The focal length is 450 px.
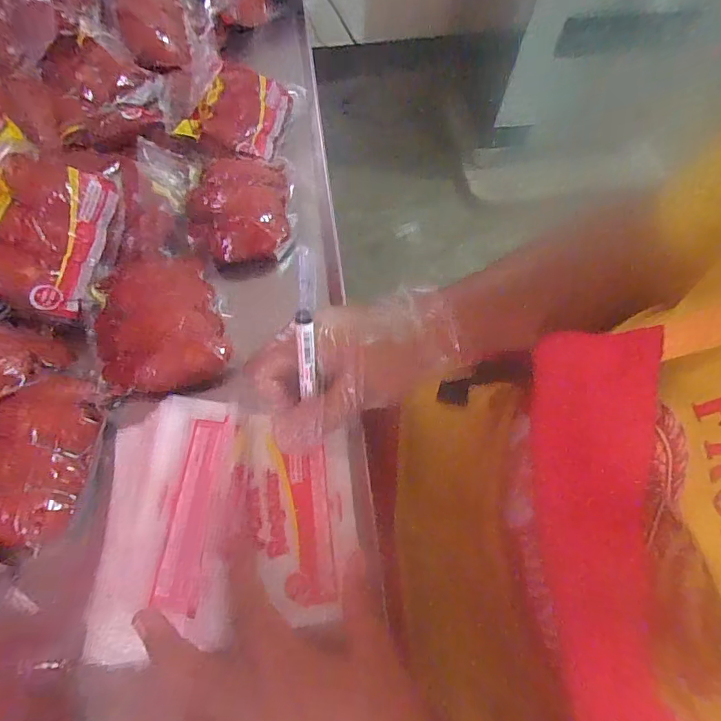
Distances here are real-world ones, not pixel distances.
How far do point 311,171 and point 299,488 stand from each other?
1.122 feet

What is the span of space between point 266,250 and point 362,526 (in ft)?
0.877

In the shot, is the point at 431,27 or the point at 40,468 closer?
the point at 40,468

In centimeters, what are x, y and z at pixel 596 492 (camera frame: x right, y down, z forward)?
(15.7, 8.8, 29.9)

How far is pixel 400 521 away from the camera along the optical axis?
15.64 inches

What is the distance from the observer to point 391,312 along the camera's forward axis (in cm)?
34.7

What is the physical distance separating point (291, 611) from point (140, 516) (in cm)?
12.7

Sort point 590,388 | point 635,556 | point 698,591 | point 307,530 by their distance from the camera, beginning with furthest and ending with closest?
point 307,530 → point 590,388 → point 635,556 → point 698,591

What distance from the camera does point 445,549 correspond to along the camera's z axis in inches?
14.86

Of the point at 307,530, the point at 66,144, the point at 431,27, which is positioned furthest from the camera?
the point at 431,27

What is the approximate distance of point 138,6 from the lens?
48.2 cm

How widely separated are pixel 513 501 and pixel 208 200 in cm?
38.6

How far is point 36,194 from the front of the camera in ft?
1.177

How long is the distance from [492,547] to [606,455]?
123mm

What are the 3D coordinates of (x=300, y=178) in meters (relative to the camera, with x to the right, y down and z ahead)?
(-0.064, -0.196, 0.484)

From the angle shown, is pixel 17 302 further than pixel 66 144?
No

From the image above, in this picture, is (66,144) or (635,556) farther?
(66,144)

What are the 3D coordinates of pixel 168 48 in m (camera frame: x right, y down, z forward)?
(-0.211, -0.343, 0.494)

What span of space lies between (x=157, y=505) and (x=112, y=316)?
174mm

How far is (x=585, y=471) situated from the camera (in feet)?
1.010

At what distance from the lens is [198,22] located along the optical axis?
0.529 meters

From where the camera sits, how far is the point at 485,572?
0.356m

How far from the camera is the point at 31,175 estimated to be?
0.354 metres
